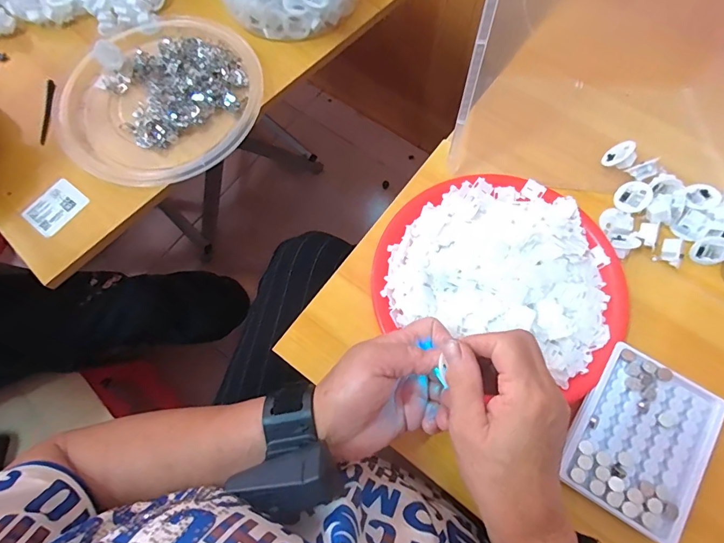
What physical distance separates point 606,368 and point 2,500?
17.42 inches

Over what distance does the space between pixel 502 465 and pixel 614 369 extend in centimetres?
17.9

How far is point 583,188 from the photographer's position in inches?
17.17

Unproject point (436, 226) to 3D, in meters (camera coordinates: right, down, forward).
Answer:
(0.073, -0.043, 0.398)

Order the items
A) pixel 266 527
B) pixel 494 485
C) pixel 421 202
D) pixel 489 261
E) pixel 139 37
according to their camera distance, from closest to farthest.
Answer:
1. pixel 266 527
2. pixel 494 485
3. pixel 489 261
4. pixel 421 202
5. pixel 139 37

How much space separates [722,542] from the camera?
32.9 centimetres

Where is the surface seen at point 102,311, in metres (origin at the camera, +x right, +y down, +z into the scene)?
(-0.366, 0.057, 0.575)

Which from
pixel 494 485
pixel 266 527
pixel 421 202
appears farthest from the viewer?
pixel 421 202

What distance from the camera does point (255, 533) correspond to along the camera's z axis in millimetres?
209

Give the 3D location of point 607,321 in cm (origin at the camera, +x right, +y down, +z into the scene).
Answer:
(22.4, 4.6, 37.3)

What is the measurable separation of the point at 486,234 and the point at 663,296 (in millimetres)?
196

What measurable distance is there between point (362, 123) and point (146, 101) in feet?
2.487

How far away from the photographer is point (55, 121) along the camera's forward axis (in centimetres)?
49.5

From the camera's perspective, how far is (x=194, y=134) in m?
0.481

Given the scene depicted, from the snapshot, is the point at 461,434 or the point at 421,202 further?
the point at 421,202

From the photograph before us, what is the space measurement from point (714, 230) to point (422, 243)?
11.18 inches

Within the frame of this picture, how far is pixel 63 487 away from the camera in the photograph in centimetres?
26.1

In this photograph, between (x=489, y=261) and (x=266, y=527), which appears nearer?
(x=266, y=527)

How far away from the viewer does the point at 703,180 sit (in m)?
0.417

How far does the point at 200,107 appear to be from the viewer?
0.483 metres

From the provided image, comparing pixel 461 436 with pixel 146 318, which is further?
pixel 146 318

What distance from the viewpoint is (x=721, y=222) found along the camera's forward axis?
0.397 metres

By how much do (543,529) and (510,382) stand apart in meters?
0.090
